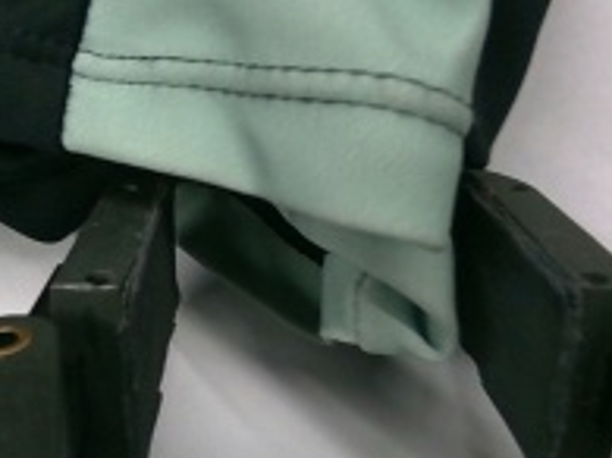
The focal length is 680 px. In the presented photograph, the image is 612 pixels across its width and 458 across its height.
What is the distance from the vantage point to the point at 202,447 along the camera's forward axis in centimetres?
12.7

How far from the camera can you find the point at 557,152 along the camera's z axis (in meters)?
0.135

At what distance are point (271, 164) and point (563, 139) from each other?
7.7cm

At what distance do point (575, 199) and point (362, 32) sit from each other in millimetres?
75

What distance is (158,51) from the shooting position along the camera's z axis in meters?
0.086

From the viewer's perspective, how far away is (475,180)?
9.5 cm

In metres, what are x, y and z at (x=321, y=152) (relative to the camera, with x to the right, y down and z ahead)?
(0.002, -0.009, 0.078)

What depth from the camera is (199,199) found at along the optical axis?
0.107 m

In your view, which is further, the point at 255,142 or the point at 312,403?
the point at 312,403

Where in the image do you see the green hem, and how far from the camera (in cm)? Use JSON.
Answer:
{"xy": [271, 142], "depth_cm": 8.1}

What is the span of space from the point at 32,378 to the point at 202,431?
7.0 cm

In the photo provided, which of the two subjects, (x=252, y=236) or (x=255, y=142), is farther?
(x=252, y=236)

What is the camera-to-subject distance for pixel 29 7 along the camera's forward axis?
90 mm

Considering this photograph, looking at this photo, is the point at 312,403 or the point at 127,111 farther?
the point at 312,403

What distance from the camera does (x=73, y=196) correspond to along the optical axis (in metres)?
0.103

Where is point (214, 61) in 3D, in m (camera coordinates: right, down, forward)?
(-0.011, -0.021, 0.083)

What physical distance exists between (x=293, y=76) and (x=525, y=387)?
1.78 inches

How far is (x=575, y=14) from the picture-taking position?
145mm
